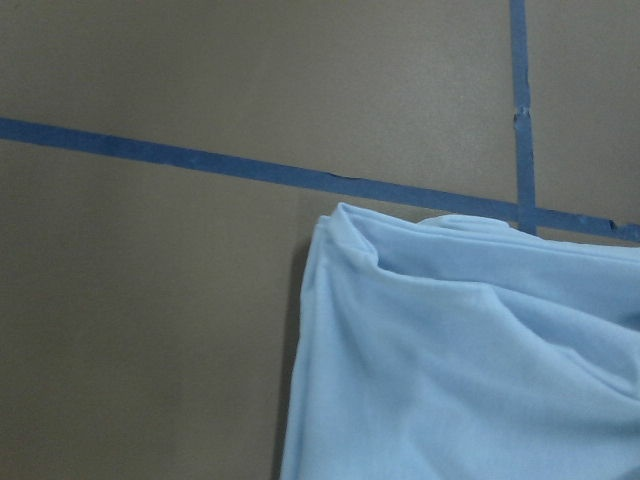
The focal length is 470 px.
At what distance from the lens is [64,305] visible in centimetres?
19.0

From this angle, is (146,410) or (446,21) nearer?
(146,410)

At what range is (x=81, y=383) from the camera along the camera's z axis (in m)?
0.182

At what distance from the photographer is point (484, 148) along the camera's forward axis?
24.4cm

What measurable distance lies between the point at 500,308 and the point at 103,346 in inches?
6.41

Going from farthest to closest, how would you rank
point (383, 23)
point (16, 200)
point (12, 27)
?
point (383, 23) → point (12, 27) → point (16, 200)

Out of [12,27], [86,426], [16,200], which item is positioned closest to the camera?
[86,426]

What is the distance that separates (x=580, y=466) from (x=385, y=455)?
8.2 centimetres

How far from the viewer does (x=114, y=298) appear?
0.637ft

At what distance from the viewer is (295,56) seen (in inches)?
9.59

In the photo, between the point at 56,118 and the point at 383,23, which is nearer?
the point at 56,118

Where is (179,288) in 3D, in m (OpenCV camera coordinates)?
(-0.060, 0.020, 0.199)

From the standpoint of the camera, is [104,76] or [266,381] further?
[104,76]

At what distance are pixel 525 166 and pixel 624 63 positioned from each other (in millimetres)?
106

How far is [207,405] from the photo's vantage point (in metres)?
0.186

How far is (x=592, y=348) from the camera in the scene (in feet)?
0.657

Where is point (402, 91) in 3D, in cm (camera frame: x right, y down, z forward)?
(4.4, -8.0, 24.7)

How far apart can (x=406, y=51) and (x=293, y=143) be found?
87 millimetres

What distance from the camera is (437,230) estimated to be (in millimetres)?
203

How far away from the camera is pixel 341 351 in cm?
18.8

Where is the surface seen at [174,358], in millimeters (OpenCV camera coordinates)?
(-60, 47, 191)

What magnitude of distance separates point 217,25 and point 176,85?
0.042 metres
